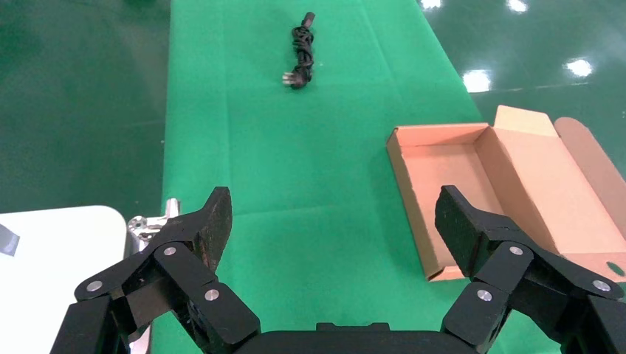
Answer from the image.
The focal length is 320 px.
* **the spot at pixel (371, 90) depth estimate:** 60.9 centimetres
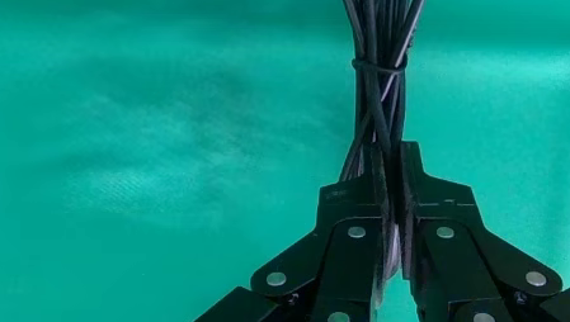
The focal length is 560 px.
* **the spot at pixel (207, 287) depth estimate:** 23.2 centimetres
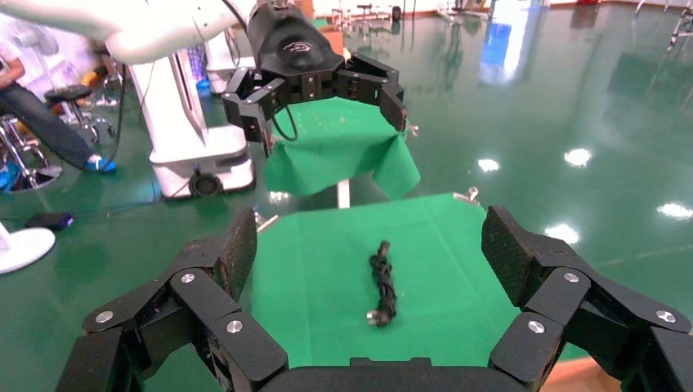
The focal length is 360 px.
* **the spot at pixel (118, 189) depth estimate:** 205.1 centimetres
